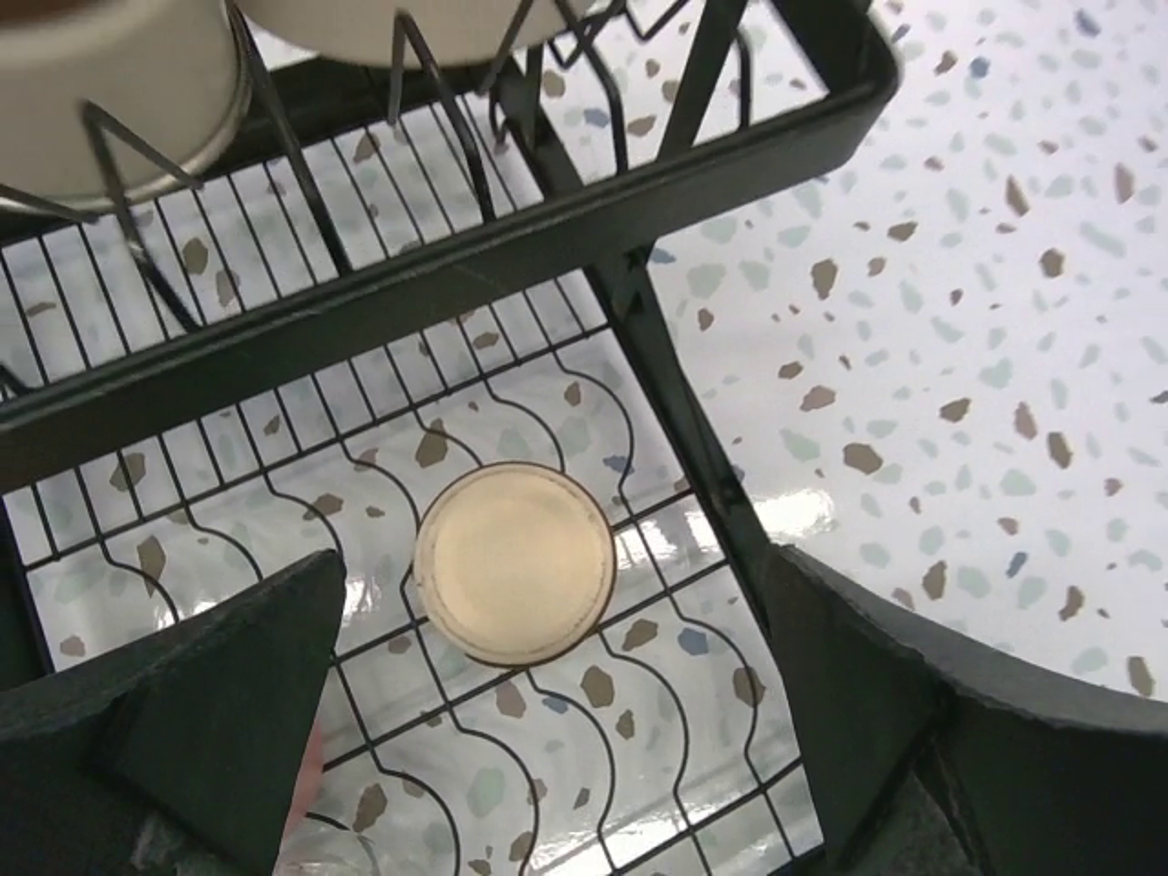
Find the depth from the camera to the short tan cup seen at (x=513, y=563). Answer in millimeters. Estimated at 228 mm.
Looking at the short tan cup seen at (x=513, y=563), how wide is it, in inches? Something like 2.5 in.
